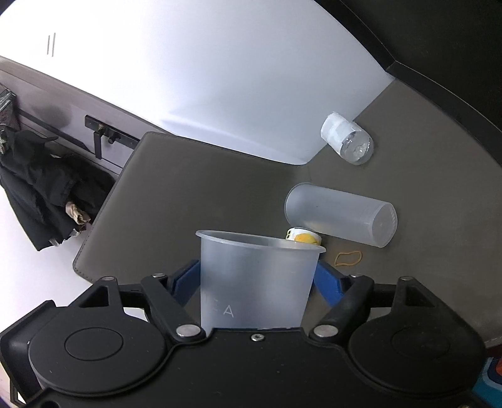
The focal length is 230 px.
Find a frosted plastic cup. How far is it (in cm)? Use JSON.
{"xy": [365, 220], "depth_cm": 28.1}
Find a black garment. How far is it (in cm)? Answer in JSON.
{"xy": [56, 182], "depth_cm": 60.0}
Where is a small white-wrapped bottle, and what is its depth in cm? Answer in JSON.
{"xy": [349, 141], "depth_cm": 34.1}
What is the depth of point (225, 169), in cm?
51.3
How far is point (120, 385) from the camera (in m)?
0.033
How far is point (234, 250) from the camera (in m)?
0.110
